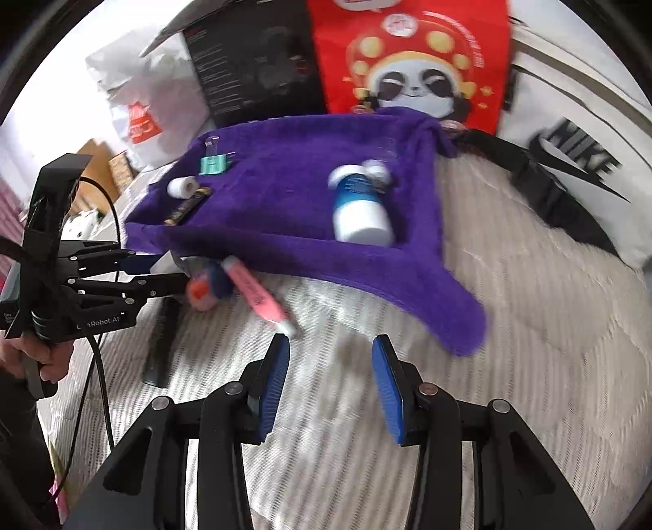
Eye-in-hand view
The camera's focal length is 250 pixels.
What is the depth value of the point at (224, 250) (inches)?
I'd estimate 7.4 inches.

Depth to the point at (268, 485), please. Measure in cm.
Around 11.1 centimeters.

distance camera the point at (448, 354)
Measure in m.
Looks like 0.141 meters.

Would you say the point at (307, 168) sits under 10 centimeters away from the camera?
no

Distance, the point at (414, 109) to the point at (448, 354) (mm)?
roughly 276 millimeters

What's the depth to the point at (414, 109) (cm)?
The camera is 24.5 centimeters from the point at (414, 109).

